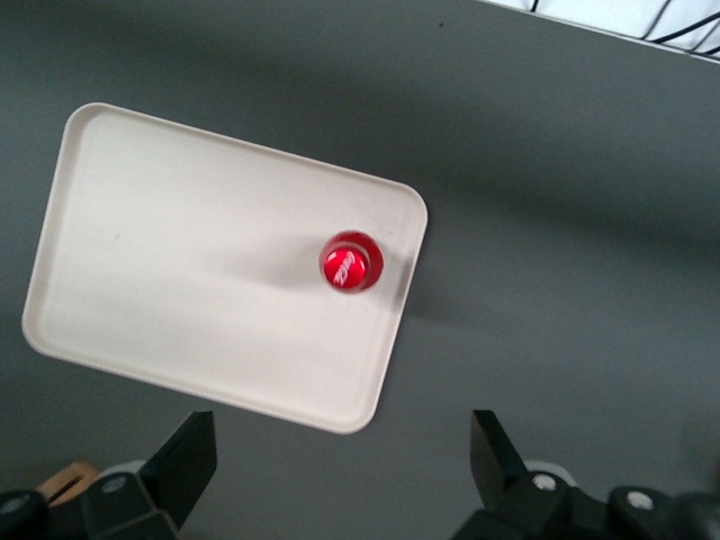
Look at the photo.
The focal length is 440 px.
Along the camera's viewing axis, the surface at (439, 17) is 435 millimeters out.
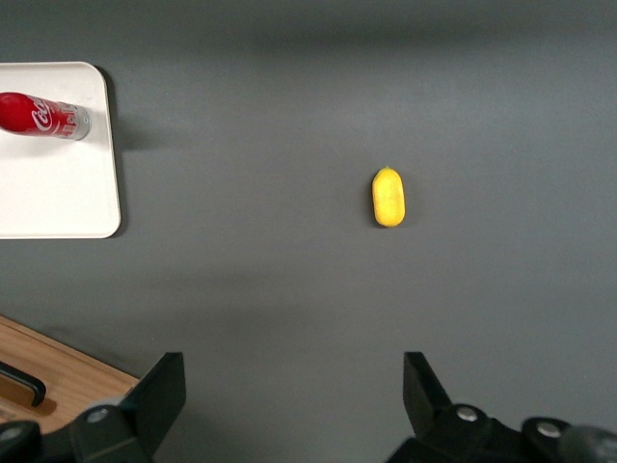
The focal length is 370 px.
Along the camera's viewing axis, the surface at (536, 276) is 595 millimeters out.
